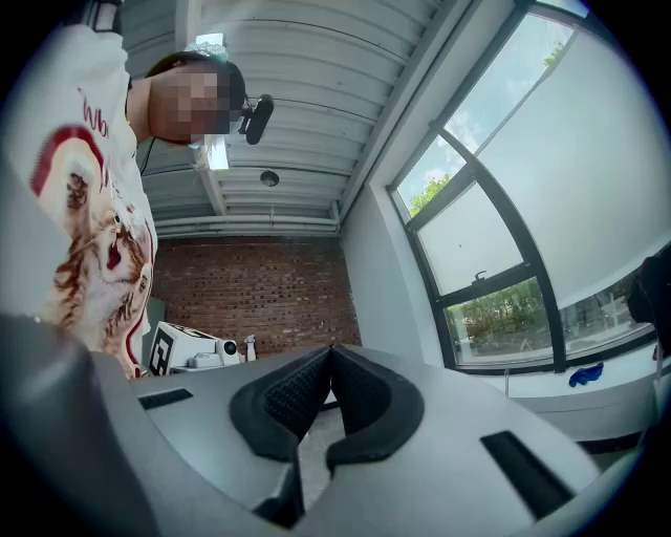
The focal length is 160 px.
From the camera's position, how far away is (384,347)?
5.411 feet

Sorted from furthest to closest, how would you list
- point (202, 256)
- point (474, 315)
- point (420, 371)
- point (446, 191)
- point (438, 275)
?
1. point (202, 256)
2. point (438, 275)
3. point (446, 191)
4. point (474, 315)
5. point (420, 371)

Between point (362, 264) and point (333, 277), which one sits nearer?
point (362, 264)

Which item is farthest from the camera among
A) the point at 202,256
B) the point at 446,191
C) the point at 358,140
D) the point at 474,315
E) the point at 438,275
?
the point at 202,256

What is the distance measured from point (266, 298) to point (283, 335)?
540 millimetres

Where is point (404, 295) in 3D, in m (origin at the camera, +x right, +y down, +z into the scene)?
(0.640, 0.274, 1.375)

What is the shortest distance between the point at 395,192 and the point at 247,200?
6.920 feet

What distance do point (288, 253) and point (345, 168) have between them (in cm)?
149.6

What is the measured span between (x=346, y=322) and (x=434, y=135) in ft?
8.325

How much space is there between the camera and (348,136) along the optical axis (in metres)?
1.550

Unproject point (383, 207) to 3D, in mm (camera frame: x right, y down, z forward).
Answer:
(555, -673, 1709)

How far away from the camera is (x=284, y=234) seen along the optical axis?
2.429 m

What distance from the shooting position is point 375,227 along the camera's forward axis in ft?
5.820

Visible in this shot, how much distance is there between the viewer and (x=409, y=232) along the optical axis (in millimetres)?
1616

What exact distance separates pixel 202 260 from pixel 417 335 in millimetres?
2825

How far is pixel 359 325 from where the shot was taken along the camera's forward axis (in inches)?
88.39

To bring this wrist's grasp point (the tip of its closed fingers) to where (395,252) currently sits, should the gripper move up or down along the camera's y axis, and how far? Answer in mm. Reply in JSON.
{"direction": "up", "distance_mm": 184}

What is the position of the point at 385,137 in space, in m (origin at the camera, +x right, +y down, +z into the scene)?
(0.540, -1.371, 1.378)

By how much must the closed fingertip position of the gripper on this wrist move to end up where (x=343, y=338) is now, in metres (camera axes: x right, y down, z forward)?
(0.127, 0.978, 2.013)

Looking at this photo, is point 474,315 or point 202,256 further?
point 202,256

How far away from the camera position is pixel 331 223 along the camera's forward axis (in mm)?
2392

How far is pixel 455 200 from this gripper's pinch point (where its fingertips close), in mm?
1601

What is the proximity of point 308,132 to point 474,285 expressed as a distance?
2.210 meters

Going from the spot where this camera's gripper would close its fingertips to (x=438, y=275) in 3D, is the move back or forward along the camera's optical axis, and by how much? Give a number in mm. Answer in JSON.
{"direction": "forward", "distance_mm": 1247}

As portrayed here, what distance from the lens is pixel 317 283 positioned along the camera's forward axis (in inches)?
91.79

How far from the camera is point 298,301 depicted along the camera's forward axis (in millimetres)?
2137

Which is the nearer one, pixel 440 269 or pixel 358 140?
pixel 440 269
